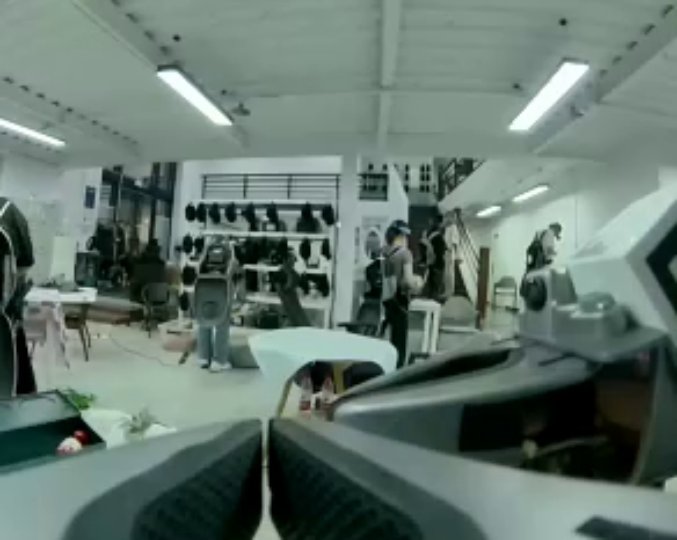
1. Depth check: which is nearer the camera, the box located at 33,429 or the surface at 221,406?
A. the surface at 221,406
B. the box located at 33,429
B
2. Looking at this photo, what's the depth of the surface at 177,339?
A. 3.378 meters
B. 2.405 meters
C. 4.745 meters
A
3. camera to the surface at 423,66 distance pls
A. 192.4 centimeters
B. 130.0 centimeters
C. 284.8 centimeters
C
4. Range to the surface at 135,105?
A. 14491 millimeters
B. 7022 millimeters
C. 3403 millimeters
C
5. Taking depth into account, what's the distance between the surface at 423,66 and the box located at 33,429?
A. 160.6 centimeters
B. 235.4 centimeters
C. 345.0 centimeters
C
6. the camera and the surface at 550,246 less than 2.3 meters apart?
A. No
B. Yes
A
